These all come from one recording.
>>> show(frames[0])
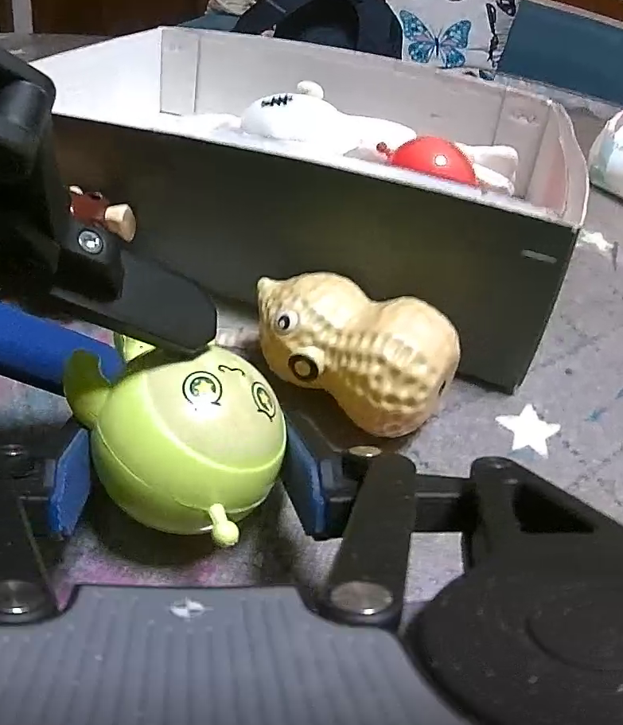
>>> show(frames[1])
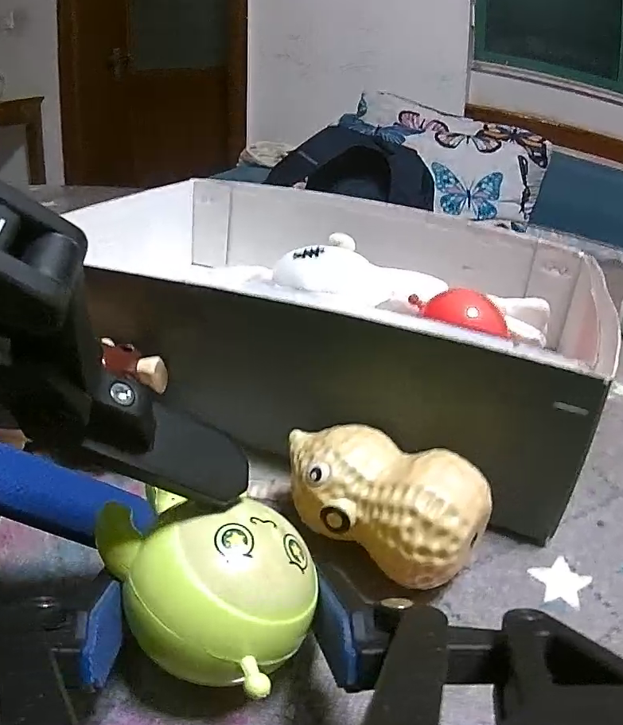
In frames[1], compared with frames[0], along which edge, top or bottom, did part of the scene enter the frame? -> top
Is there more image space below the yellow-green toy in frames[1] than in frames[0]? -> no
